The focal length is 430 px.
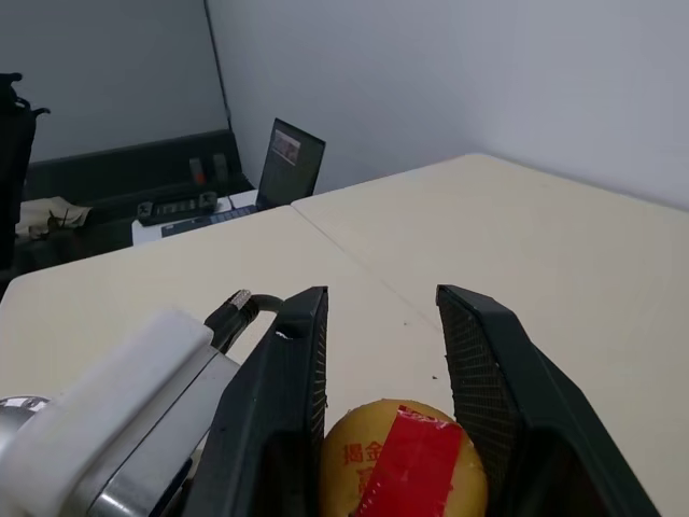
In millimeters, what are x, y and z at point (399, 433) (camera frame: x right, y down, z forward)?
(10, 28, 68)

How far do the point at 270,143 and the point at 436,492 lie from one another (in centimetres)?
98.9

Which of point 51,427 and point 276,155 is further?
point 276,155

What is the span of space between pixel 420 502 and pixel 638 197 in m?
0.617

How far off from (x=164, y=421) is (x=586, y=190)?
67.2cm

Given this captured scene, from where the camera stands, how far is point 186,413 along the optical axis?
9.3 centimetres

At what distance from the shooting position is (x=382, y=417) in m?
0.071

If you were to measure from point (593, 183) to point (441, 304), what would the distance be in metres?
0.600

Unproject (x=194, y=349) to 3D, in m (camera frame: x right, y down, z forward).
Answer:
(-0.035, 0.022, 0.100)

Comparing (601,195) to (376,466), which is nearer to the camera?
(376,466)

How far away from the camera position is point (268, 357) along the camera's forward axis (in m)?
0.067

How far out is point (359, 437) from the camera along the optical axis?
7.0 centimetres

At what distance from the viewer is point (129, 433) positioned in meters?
0.086

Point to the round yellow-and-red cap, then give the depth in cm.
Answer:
(404, 473), 6.4 cm

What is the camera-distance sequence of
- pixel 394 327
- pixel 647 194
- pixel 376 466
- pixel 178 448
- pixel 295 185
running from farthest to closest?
pixel 295 185 → pixel 647 194 → pixel 394 327 → pixel 178 448 → pixel 376 466

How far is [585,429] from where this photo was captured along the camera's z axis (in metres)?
0.058

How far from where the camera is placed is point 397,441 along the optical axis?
67 mm

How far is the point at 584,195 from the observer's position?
0.600 m
